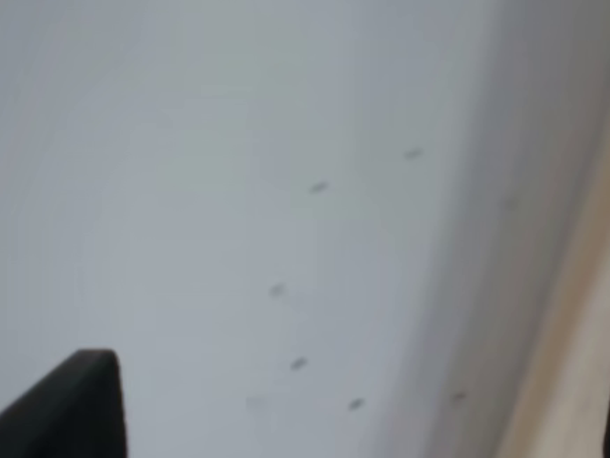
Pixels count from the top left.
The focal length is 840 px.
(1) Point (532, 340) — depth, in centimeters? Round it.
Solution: 28 cm
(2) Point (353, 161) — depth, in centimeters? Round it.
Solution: 26 cm
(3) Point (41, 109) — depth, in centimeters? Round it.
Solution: 26 cm
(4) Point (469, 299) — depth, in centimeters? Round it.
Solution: 27 cm
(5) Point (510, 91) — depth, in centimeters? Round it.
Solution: 25 cm
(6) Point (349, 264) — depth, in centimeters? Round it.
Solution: 27 cm
